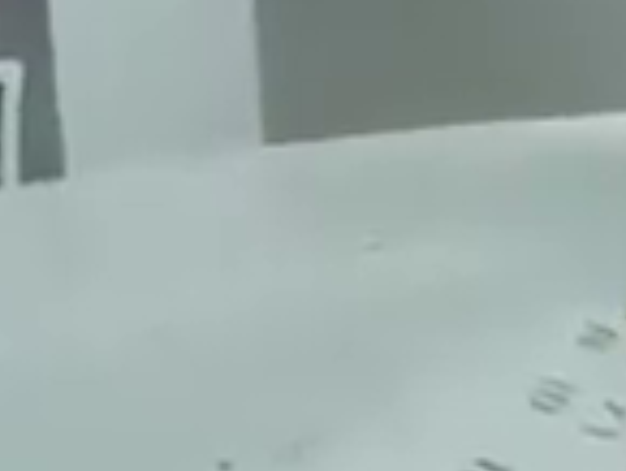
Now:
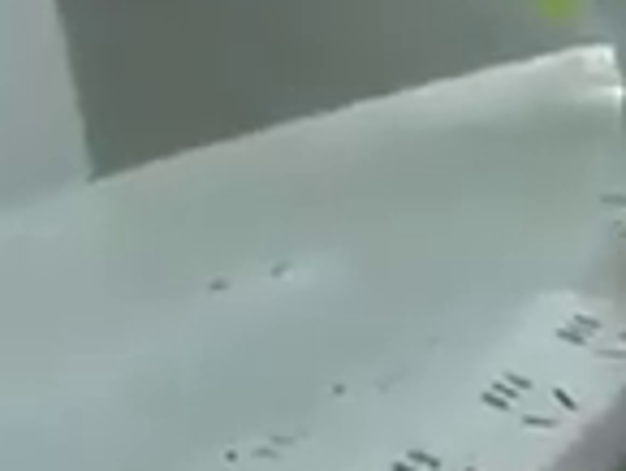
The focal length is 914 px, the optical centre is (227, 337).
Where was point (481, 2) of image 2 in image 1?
out of view
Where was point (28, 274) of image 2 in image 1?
[183, 216]
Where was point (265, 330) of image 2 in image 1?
[412, 295]
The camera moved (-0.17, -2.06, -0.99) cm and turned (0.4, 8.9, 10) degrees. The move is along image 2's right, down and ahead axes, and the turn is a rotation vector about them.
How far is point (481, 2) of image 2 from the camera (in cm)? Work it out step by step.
In image 1: out of view, so can't triangulate
Estimated depth: about 246.1 cm
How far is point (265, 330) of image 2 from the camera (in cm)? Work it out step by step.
In image 1: (412, 295)
Lens distortion: small
Corrected for the turn = (412, 295) rotated by (-0.4, -8.9, -10) degrees = (259, 283)
Shift in y = 283 - 330 = -47 px
Pixels from centre = 283 - 337 = -54 px
Depth = (focal length * move down - pixels from centre * move ahead) / shift = (914 * (-2.06) - (-54) * (-0.99)) / (-47) = (-1882.84 - 53.46) / (-47) = -1936.3 / (-47) = 41.2 cm
